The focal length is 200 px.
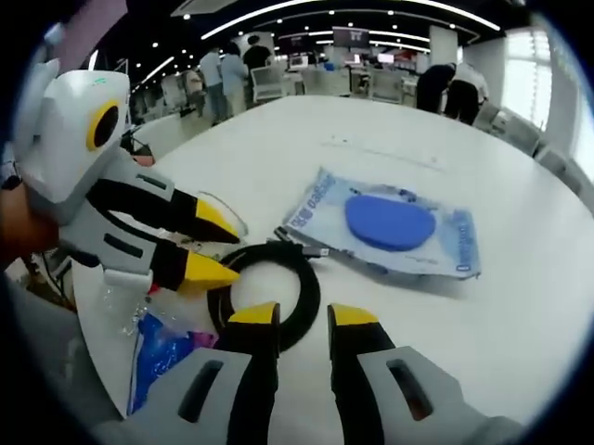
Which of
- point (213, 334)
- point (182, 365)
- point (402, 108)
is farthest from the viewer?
point (402, 108)

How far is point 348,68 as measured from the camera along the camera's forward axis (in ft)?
7.545

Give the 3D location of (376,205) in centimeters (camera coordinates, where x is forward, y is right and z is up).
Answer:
(22.0, 8.9, 1.6)

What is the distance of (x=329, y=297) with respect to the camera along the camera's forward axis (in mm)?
162

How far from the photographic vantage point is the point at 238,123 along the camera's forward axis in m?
0.597

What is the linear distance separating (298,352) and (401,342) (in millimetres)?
84

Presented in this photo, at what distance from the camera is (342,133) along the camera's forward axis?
0.432 meters

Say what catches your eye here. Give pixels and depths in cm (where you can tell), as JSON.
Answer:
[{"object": "crumpled blue plastic bag", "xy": [158, 356], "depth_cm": 10.0}, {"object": "blue disc", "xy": [390, 222], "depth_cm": 19.5}, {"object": "clear cup", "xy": [226, 209]}, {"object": "black cable coil", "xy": [307, 280]}]

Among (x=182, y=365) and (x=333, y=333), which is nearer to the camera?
(x=182, y=365)

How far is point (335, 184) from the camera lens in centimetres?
25.3

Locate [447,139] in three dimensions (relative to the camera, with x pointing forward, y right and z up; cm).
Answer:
(41.2, 41.9, 22.7)

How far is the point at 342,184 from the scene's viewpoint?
0.252m

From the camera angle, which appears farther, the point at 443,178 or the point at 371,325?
the point at 443,178

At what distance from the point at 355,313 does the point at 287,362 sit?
3.17 inches

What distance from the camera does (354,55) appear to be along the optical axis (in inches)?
84.79

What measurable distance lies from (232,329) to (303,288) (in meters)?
0.099

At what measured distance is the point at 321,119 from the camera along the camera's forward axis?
53.1cm

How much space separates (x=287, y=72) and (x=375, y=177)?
2.724m
